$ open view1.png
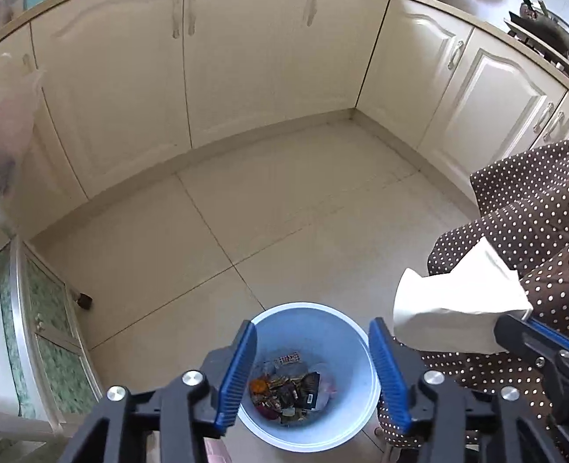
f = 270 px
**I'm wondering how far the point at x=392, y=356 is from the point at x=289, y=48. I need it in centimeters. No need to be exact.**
Roughly 103 cm

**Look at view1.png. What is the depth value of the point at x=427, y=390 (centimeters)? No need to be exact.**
Roughly 6 cm

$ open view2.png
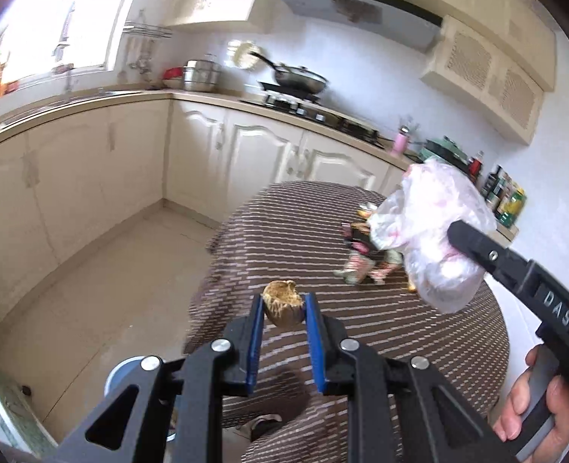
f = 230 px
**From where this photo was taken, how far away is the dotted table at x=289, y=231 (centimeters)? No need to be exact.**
Roughly 33 cm

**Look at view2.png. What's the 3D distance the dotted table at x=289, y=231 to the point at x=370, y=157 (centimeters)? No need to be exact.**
Roughly 77 cm

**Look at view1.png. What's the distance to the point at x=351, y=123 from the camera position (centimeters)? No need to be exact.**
Roughly 133 cm

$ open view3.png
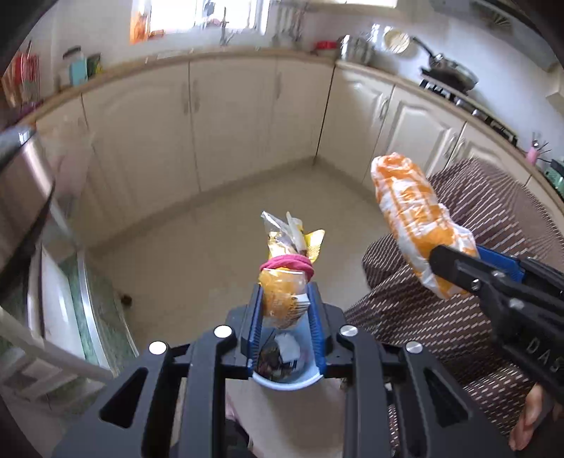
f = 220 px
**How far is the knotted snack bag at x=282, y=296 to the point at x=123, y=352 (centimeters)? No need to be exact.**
Roughly 60 cm

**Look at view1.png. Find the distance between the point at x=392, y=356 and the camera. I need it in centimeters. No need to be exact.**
Roughly 9 cm

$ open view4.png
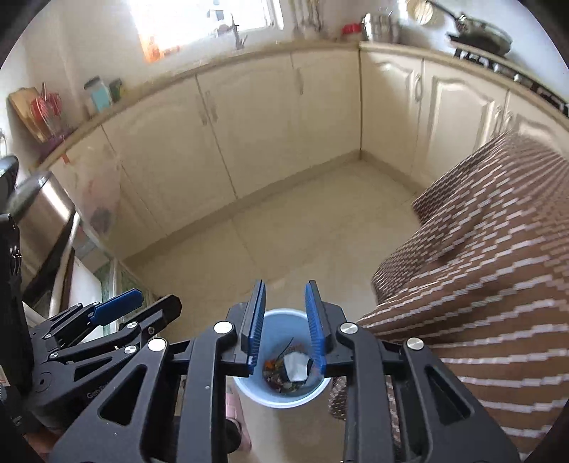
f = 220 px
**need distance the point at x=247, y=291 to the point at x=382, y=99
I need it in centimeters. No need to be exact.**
Roughly 117 cm

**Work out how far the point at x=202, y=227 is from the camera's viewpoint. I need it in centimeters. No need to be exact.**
Roughly 113 cm

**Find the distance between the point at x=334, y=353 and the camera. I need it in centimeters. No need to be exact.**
Roughly 7 cm

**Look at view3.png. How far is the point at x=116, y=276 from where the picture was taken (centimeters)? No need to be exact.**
Roughly 75 cm

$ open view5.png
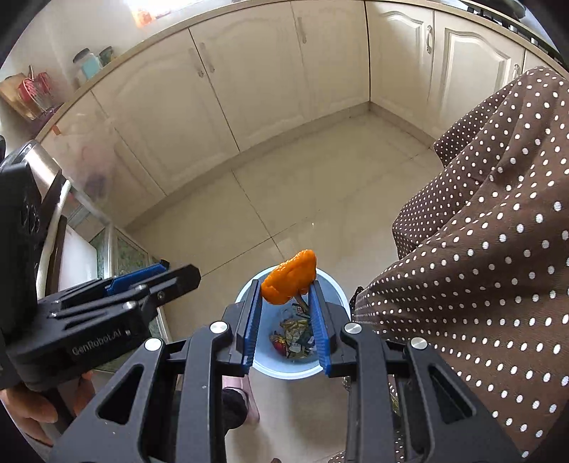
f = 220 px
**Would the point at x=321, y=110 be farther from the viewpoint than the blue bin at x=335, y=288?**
Yes

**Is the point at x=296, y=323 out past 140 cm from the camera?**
No

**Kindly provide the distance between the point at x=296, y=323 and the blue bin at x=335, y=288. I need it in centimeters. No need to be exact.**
Roughly 24 cm

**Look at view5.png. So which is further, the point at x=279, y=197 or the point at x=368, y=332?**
The point at x=279, y=197

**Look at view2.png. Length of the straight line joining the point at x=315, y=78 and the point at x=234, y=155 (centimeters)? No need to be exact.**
Roughly 62 cm

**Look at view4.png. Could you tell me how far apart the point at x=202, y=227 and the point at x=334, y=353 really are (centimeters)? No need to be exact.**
Roughly 116 cm

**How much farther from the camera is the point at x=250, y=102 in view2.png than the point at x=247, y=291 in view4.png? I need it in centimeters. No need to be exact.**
20 cm

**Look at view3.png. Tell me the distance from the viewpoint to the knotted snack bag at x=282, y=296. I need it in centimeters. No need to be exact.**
Roughly 11 cm

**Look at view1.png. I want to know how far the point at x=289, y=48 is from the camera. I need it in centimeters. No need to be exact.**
Roughly 82 cm

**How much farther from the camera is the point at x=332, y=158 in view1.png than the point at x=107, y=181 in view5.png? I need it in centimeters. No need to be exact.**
46 cm

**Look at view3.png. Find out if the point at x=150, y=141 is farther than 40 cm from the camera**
Yes

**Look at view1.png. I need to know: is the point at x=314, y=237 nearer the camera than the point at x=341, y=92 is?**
Yes

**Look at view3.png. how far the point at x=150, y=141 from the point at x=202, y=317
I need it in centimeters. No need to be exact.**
Roughly 72 cm

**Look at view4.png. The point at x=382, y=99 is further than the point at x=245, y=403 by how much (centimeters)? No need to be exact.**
Roughly 38 cm

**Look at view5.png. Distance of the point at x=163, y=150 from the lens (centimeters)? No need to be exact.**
Roughly 81 cm

